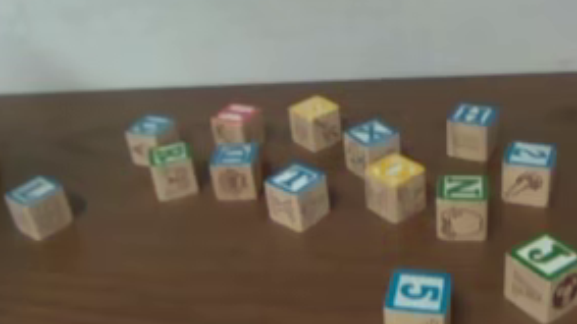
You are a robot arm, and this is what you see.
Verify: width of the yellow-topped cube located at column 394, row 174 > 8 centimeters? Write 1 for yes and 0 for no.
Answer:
0
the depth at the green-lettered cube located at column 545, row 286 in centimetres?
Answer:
33.1 centimeters
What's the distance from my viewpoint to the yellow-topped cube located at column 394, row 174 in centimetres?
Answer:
42.7 centimeters
